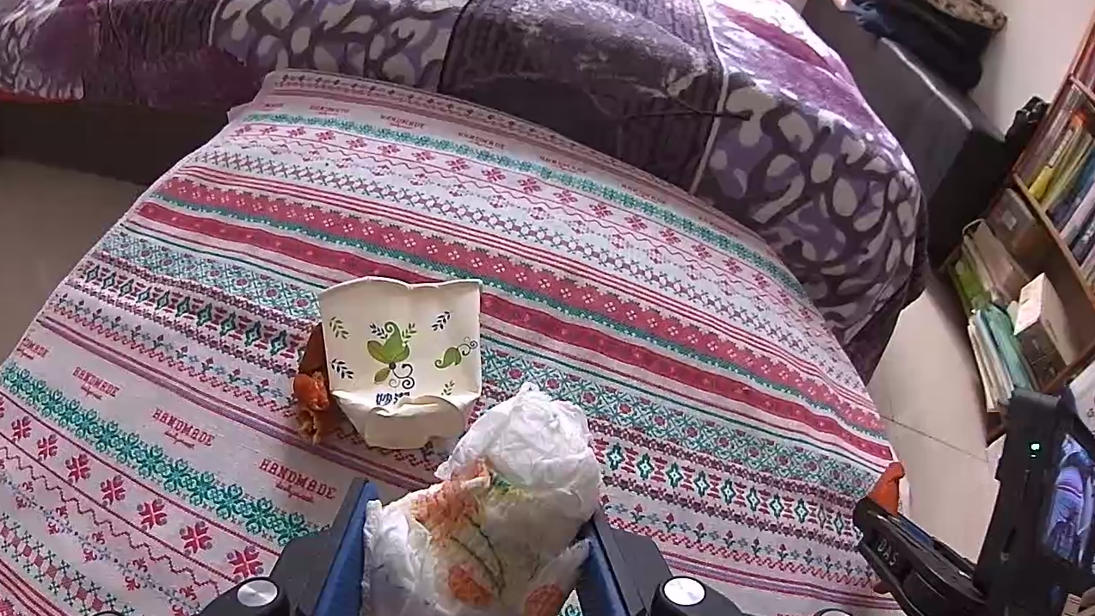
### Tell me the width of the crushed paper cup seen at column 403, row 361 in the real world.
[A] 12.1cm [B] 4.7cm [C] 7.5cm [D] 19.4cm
[C]

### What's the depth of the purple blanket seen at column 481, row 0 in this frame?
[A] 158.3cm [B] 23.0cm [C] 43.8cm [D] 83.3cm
[C]

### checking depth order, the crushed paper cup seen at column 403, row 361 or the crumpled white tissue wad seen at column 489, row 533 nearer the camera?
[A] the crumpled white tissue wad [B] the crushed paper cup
[A]

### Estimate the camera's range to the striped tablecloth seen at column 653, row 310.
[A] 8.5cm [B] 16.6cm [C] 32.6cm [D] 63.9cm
[C]

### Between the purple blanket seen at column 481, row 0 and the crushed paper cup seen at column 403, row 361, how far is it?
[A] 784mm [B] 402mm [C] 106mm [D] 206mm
[B]

